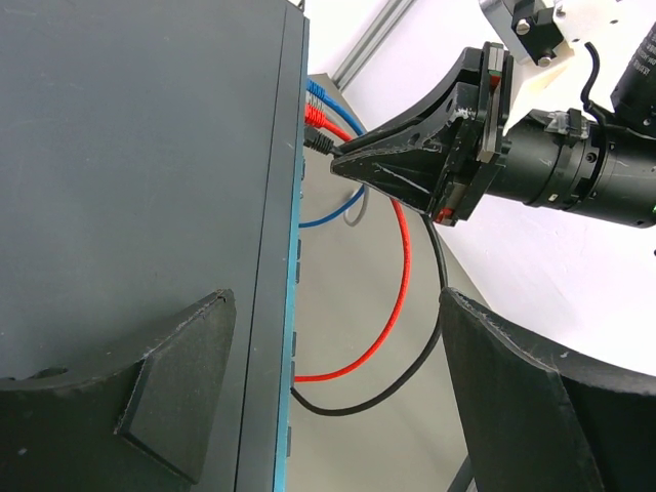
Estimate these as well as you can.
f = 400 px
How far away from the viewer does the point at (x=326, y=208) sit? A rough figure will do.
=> Around 67 centimeters
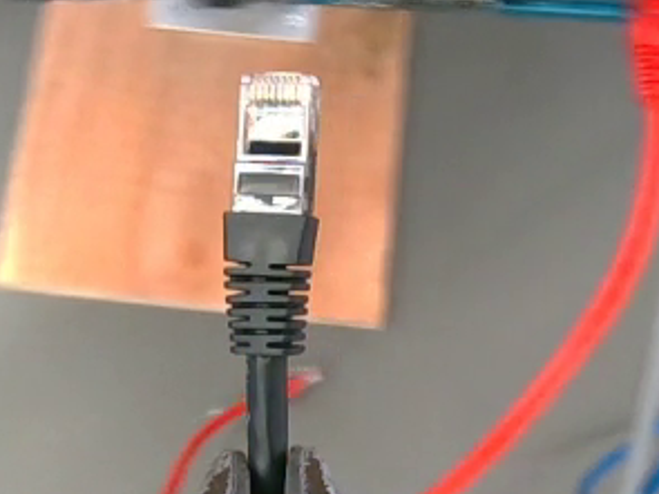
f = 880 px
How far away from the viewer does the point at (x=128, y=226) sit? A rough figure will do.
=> Around 51 centimeters
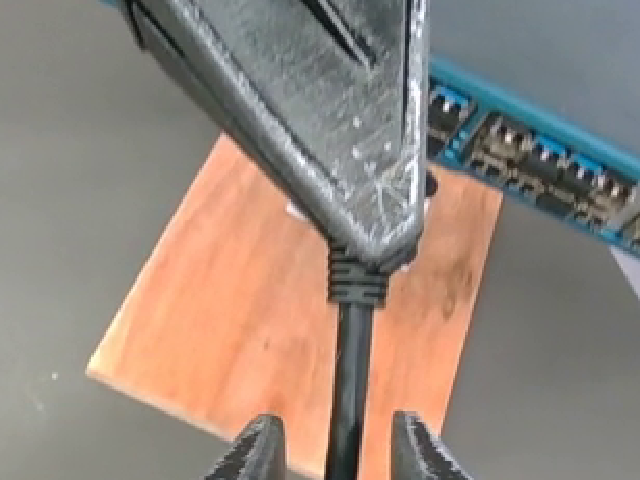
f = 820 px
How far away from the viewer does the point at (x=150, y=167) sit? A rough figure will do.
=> Around 58 centimeters
